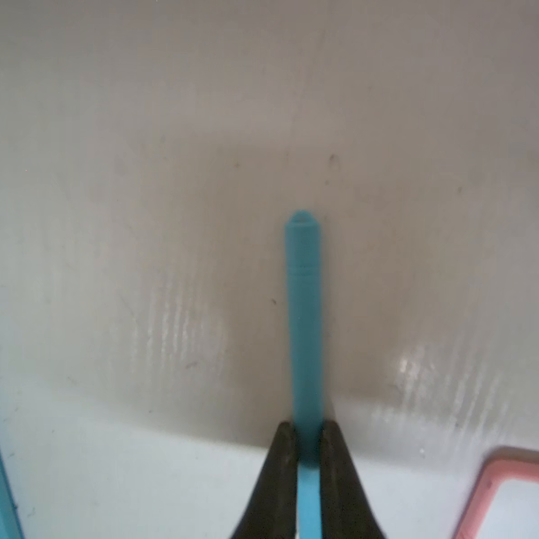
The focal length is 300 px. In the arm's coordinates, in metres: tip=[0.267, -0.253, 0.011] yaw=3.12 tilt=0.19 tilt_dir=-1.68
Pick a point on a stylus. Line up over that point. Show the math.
Stylus: at (304, 327)
Spot straight below the gripper: (308, 439)
Error right in the picture ~ -0.001 m
Error up in the picture ~ 0.038 m
Picture right, in the arm's axes = (cos(yaw), sin(yaw)) = (cos(3.12), sin(3.12)) = (-1.000, 0.022)
Picture up, in the arm's axes = (-sin(yaw), cos(yaw)) = (-0.022, -1.000)
Move = error right * picture right + error up * picture up = -0.001 * (-1.000, 0.022) + 0.038 * (-0.022, -1.000) = (0.000, -0.038) m
New position = tip + move = (0.267, -0.253) + (0.000, -0.038) = (0.267, -0.291) m
Length of the move = sqrt(0.000**2 + (-0.038)**2) = 0.038 m
Already lined up (within 0.02 m)? 0.038 >= 0.02, so no
